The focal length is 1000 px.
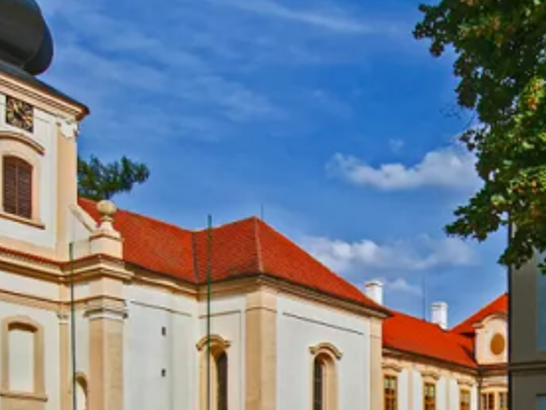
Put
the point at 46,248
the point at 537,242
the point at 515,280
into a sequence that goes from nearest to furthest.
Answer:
1. the point at 537,242
2. the point at 515,280
3. the point at 46,248

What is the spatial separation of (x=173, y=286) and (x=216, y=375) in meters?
4.02

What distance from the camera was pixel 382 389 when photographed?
45.1 m

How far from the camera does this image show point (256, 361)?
123 ft

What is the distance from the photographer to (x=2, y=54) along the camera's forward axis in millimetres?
36247

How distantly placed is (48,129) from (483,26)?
2848 centimetres

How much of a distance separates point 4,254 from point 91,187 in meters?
16.8

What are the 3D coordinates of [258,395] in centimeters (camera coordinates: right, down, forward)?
(-56, 711, 3729)

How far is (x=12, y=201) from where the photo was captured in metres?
35.5

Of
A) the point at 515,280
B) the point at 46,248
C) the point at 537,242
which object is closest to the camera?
the point at 537,242

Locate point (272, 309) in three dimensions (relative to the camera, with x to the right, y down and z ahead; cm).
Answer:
(-4, 400, 3807)

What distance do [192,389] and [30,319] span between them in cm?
752

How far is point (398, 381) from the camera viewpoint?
153ft

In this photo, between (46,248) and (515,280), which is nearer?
(515,280)

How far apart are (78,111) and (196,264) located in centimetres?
821

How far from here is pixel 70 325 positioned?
3574 centimetres

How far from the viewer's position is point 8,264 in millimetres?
34169

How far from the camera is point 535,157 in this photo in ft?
32.3

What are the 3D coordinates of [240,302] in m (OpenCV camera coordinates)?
(-1.27, 3.76, 38.66)

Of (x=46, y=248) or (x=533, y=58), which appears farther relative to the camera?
(x=46, y=248)

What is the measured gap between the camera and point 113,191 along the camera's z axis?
5117 cm

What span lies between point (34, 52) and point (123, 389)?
12.7 m
